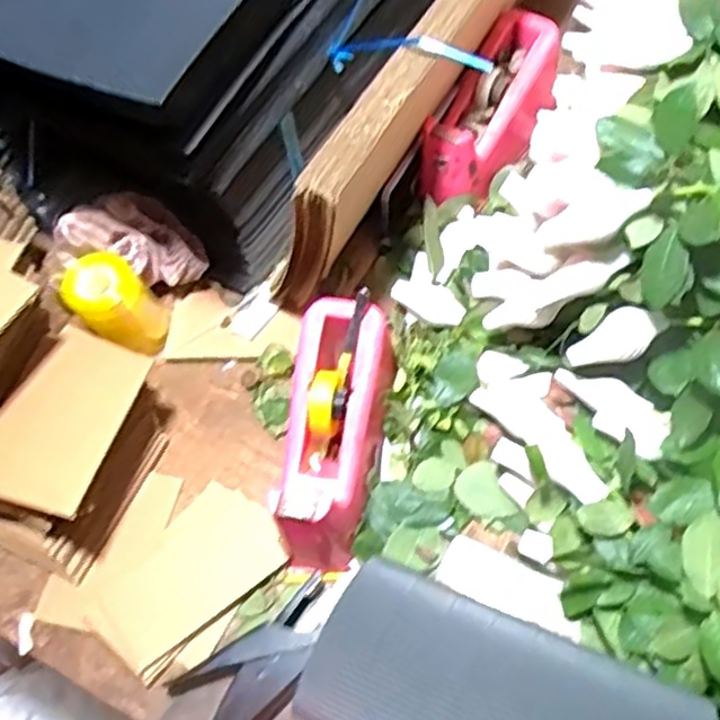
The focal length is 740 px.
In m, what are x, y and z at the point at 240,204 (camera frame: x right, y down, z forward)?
(-0.100, -0.134, 0.669)

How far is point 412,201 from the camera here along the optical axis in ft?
2.447

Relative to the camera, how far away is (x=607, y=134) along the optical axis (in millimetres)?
547

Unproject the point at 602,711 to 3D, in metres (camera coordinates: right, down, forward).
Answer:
(0.127, 0.184, 0.361)

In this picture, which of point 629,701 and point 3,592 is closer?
point 629,701

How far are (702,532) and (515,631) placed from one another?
17.3cm

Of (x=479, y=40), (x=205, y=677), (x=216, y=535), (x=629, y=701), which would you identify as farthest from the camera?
(x=479, y=40)

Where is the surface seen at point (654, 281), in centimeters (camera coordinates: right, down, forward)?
(22.2, -5.9, 53.2)

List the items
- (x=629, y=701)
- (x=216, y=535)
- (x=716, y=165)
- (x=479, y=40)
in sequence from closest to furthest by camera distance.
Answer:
1. (x=629, y=701)
2. (x=716, y=165)
3. (x=216, y=535)
4. (x=479, y=40)

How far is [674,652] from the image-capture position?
490mm

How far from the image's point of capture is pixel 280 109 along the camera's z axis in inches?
25.57

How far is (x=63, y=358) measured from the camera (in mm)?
664

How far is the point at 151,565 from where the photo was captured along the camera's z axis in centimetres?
65.0

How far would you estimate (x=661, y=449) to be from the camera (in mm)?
556

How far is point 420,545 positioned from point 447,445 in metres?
0.089

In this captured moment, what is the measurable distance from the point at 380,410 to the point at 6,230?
39.6 centimetres

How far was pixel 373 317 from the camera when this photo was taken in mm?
609

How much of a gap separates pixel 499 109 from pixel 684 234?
277 mm

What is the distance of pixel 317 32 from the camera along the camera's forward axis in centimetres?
64.4

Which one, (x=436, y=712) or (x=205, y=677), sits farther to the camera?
(x=205, y=677)

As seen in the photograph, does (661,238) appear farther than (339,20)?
No

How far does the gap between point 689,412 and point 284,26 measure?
440 millimetres

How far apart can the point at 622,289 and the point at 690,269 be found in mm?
65
